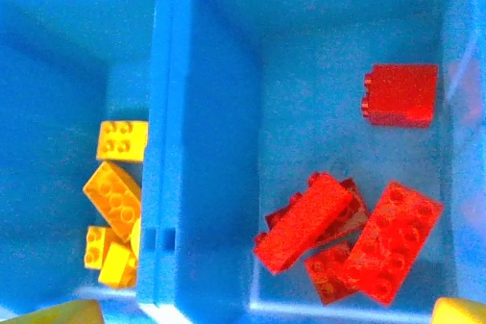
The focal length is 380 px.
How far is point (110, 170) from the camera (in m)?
0.30
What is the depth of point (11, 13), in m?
0.26
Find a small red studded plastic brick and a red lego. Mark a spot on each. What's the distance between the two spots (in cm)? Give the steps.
Small red studded plastic brick: pixel (324, 265), depth ≈ 23.8 cm
Red lego: pixel (400, 90), depth ≈ 23.1 cm
Difference in the image plane ≈ 11.9 cm
Depth difference = 23.8 − 23.1 = 0.7 cm
Distance = √(difference in the image plane² + depth difference²) = √(11.9² + 0.7²) = 11.9 cm
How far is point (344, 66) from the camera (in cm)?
27.4
